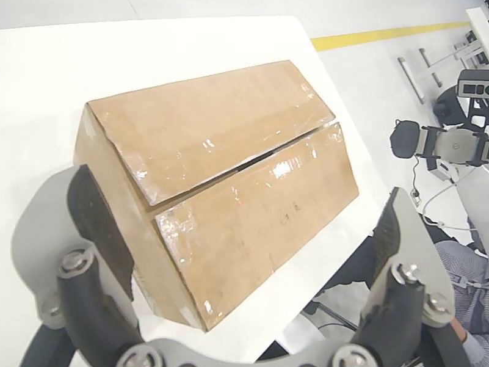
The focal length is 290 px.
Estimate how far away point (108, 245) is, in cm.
9.6
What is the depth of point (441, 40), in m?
4.05
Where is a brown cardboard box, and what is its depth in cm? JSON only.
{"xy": [218, 176], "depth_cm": 29.7}
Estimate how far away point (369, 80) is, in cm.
236.8
